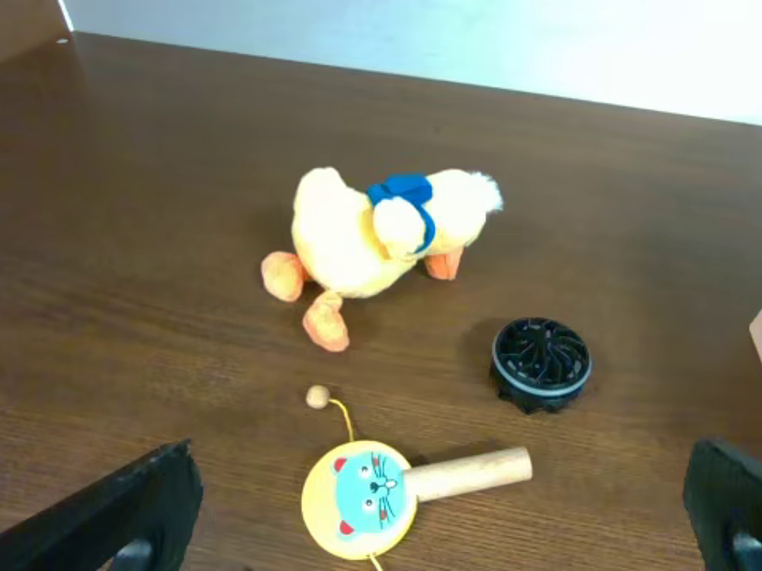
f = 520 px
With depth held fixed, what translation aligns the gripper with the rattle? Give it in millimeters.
Left 34 mm; down 104 mm
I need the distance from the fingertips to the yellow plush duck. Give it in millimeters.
Around 200 mm
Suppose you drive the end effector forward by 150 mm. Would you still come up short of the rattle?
No
